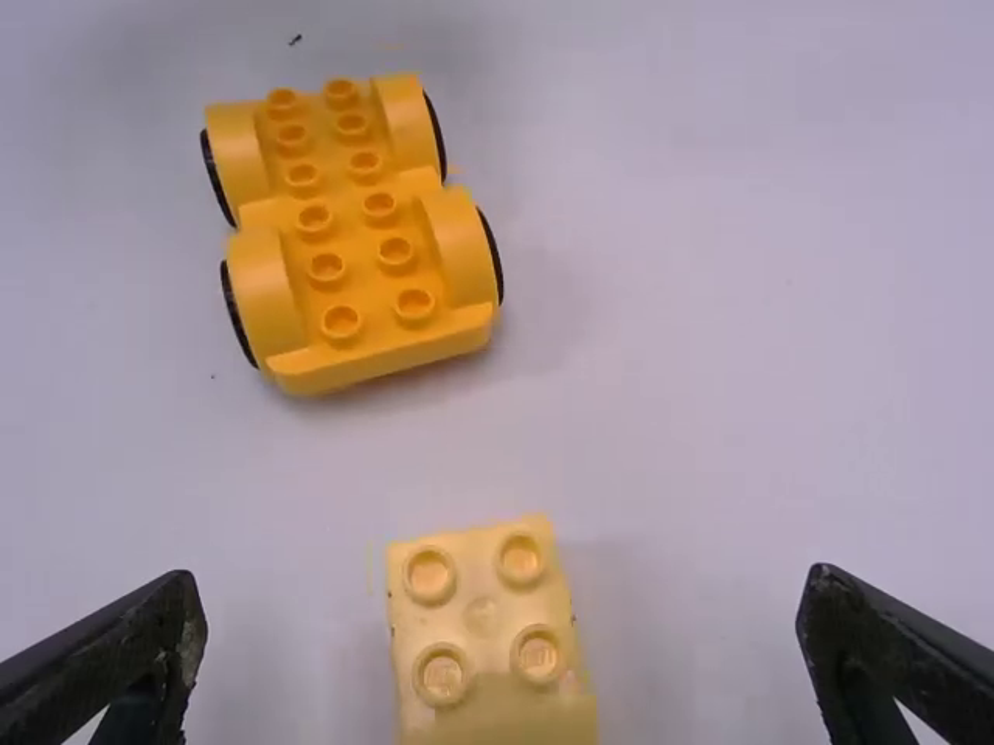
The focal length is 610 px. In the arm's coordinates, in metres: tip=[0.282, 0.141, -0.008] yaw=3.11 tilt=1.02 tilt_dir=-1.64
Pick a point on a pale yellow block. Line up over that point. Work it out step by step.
Pale yellow block: at (485, 623)
Where the gripper would land: (500, 614)
Error right in the picture ≈ -0.003 m
Error up in the picture ≈ -0.002 m
Picture right, in the arm's axes = (cos(yaw), sin(yaw)) = (cos(3.11), sin(3.11)) = (-1.000, 0.032)
Picture up, in the arm's axes = (-sin(yaw), cos(yaw)) = (-0.032, -1.000)
Move = error right * picture right + error up * picture up = -0.003 * (-1.000, 0.032) + (-0.002) * (-0.032, -1.000) = (0.003, 0.002) m
Target = tip + move = (0.282, 0.141) + (0.003, 0.002) = (0.285, 0.143) m
Distance to move = sqrt(0.003^2 + 0.002^2) = 0.004 m
Already lined up (within 0.02 m)? 0.004 < 0.02, so yes
